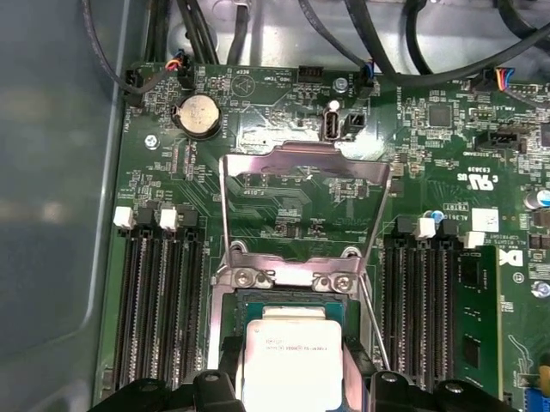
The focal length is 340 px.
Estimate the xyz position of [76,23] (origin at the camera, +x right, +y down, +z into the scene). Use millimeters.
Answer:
(-79, -74, 134)

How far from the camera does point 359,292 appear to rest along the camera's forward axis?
0.529 feet

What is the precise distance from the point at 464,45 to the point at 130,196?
0.665 feet

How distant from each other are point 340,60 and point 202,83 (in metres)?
0.08

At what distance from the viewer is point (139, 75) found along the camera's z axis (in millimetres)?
170

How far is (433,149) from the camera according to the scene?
0.17m

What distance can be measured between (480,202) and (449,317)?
0.06m

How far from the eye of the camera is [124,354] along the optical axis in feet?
0.52

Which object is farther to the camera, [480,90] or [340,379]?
[480,90]

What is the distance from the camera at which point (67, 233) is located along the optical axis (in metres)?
0.14

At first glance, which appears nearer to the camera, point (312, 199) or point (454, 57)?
point (312, 199)

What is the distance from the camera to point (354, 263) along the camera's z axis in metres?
0.16

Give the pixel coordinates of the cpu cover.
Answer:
(306, 159)

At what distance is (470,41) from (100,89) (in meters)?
0.20

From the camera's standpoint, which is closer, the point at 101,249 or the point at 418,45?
the point at 101,249

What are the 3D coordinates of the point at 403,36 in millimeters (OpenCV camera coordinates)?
(75, -100, 194)

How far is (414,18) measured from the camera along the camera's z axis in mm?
187

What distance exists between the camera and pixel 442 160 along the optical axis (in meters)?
0.17

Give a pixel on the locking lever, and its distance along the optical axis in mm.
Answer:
[373,321], 160 mm
